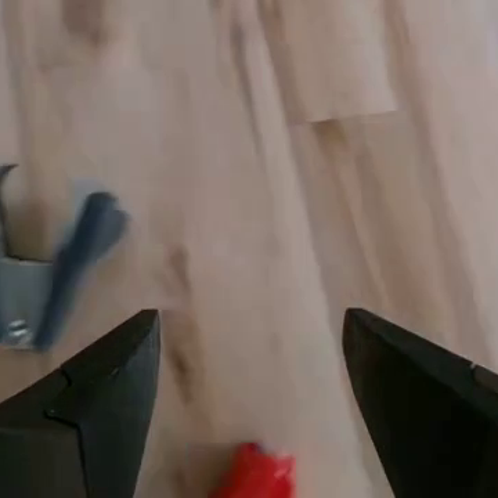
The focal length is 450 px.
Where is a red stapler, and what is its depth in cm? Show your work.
Pixel: (252, 475)
Edges: (227, 470), (295, 470)
Apparent size = 295 - 227 = 68 px
True size ≈ 2.1 cm
Depth = focal length · true size / apparent size = 450 · 2.1 / 68 = 13.9 cm
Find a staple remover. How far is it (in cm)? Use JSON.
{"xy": [22, 267], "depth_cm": 14.2}
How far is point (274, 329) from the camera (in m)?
0.156
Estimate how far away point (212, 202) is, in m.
0.163
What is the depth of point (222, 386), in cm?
15.1
